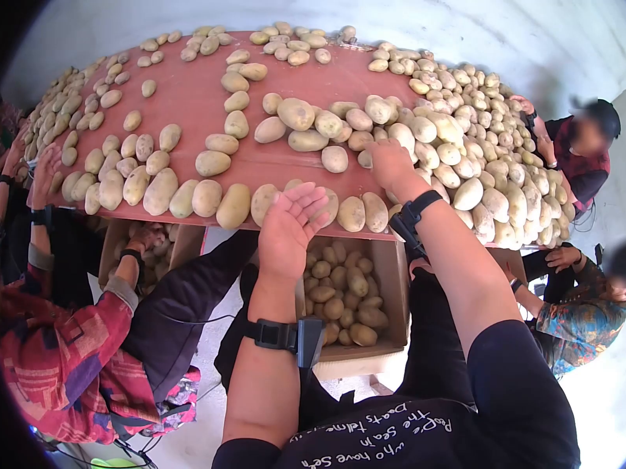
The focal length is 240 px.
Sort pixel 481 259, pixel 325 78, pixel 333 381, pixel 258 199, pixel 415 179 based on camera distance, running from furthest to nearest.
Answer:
1. pixel 333 381
2. pixel 325 78
3. pixel 258 199
4. pixel 415 179
5. pixel 481 259

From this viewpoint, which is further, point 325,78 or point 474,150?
point 325,78

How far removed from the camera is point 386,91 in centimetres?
61.5

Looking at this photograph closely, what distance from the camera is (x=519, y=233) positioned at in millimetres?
477

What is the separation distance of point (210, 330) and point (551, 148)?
149.2cm

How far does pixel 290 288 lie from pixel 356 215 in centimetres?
19.5

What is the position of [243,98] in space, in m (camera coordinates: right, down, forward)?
(-0.178, -0.327, 0.502)

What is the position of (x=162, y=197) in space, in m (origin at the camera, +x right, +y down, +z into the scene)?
(-0.290, -0.068, 0.391)

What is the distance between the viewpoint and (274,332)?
0.276 m

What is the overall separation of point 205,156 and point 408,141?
1.409 feet

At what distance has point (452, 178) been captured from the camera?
472 millimetres

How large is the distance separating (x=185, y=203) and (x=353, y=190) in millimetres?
350

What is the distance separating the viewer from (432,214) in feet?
1.034

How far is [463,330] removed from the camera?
255 mm

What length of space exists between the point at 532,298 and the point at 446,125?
612 millimetres

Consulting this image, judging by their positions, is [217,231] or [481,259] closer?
[481,259]

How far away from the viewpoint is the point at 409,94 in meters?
0.631

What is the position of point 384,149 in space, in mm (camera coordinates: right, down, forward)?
(128, -157, 409)

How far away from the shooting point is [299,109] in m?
0.417

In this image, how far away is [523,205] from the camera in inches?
16.27

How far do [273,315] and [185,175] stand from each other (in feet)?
1.187

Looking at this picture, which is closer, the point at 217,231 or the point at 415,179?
the point at 415,179

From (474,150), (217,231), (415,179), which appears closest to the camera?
(415,179)
